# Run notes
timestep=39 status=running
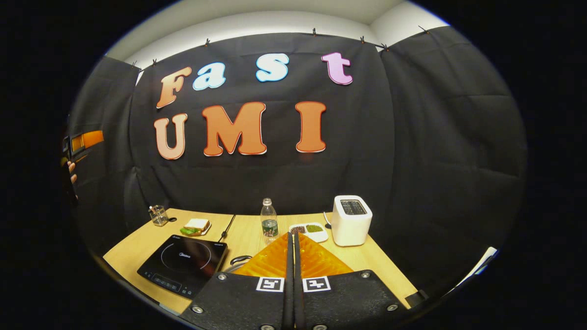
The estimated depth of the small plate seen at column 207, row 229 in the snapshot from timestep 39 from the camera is 59 cm.
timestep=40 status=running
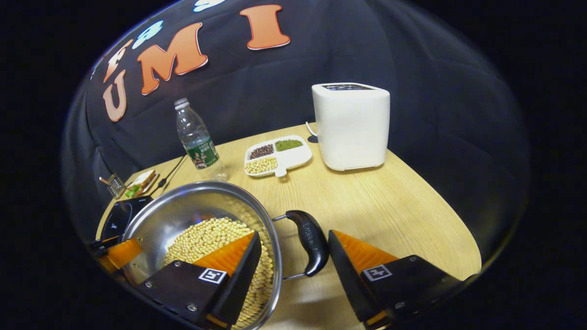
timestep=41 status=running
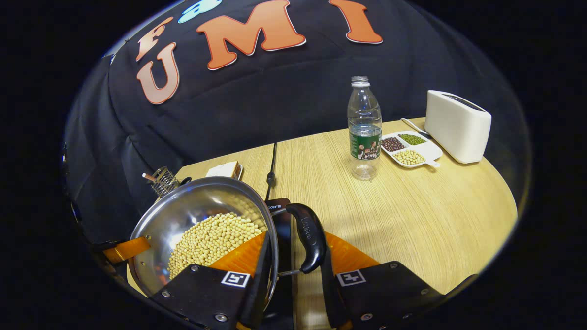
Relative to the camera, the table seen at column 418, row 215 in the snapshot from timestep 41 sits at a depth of 20 cm.
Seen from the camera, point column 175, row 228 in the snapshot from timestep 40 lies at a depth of 19 cm.
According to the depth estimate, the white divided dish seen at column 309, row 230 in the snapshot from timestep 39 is 61 cm from the camera.
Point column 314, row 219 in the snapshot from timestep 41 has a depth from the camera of 13 cm.
